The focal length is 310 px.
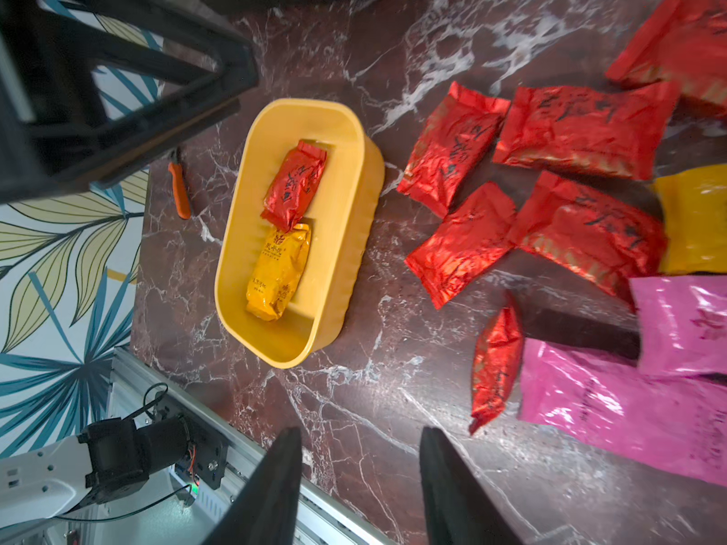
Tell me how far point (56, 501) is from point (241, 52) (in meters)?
0.474

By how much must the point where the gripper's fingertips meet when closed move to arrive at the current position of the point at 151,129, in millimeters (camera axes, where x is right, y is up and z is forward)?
(-70, 94, 4)

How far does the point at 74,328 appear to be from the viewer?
594 mm

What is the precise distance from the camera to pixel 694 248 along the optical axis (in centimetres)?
17.7

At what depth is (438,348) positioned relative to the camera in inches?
11.39

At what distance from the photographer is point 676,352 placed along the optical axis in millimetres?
178

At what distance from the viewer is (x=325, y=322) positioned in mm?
291

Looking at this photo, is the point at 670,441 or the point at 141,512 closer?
the point at 670,441

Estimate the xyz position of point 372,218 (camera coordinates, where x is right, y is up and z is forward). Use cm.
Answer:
(0.9, 5.3, 32.0)

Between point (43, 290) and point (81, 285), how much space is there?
53mm

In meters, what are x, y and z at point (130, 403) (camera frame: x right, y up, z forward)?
(-0.464, -0.242, 0.604)

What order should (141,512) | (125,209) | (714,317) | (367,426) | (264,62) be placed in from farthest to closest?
1. (125,209)
2. (141,512)
3. (264,62)
4. (367,426)
5. (714,317)

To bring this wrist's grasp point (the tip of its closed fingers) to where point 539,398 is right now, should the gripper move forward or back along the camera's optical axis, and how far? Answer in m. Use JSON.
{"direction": "forward", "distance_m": 0.118}

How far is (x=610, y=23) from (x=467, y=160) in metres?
0.132

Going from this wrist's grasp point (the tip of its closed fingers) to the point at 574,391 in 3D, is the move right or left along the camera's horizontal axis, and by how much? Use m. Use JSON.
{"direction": "right", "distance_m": 0.138}

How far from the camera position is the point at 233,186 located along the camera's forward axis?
1.502 feet

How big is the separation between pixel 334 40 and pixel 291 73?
0.239 ft

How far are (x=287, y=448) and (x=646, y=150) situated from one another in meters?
0.257

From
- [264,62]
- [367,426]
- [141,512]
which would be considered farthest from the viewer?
[141,512]

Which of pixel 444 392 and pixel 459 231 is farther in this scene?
pixel 444 392

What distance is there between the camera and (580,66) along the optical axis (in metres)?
0.236

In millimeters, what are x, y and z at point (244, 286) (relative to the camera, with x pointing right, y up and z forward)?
(-150, -16, 382)

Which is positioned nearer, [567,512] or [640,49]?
[640,49]

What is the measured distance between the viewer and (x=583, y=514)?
0.229 m

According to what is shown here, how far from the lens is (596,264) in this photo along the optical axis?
205mm

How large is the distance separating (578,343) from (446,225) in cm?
12.9

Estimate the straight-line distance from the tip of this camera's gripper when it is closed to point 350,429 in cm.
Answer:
26.6
